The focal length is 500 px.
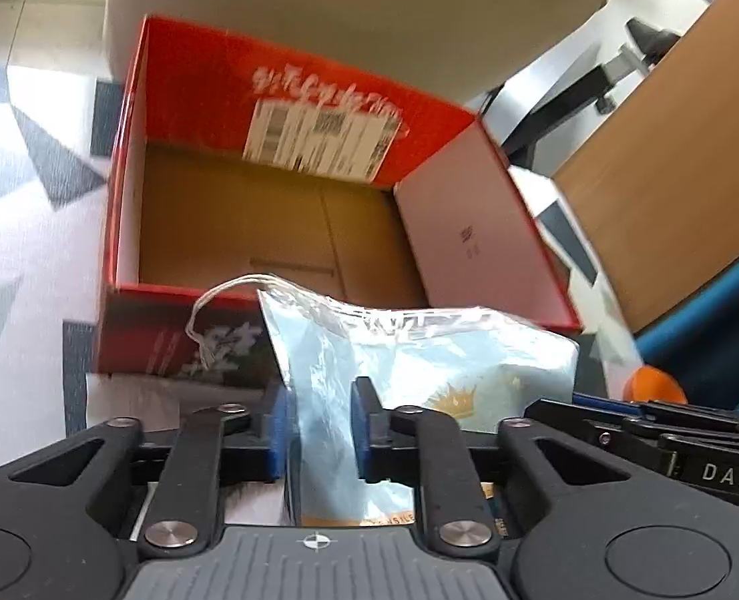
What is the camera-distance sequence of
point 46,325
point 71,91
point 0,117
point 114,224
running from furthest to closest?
point 71,91 > point 0,117 > point 46,325 > point 114,224

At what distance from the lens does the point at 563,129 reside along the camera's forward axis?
1183 millimetres

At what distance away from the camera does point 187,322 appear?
207 mm

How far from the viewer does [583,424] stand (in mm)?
190

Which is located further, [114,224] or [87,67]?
[87,67]

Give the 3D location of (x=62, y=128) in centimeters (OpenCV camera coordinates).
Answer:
(-25.9, -14.4, 34.8)

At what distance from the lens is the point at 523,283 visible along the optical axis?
37.6 cm

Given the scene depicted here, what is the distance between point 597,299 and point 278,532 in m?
0.663

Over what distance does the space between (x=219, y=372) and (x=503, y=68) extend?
1.504 feet

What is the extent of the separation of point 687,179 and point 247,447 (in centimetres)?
74.8

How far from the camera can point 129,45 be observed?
0.426m

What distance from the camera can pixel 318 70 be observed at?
0.356 metres

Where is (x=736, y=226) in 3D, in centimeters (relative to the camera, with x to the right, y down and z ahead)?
(52.0, -9.1, 55.7)

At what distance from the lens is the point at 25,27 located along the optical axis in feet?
3.443

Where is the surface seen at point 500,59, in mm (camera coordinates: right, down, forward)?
(147, -258, 485)

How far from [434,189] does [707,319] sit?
0.456 metres

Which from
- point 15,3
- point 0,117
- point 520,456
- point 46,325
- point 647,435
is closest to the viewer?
point 520,456

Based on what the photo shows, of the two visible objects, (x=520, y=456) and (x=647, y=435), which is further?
(x=647, y=435)

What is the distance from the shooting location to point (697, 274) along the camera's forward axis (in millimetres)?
613

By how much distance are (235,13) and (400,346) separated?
1.109 ft

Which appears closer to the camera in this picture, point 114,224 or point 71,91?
point 114,224

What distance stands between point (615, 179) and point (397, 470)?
76.2cm

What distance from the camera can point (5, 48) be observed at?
98.2cm
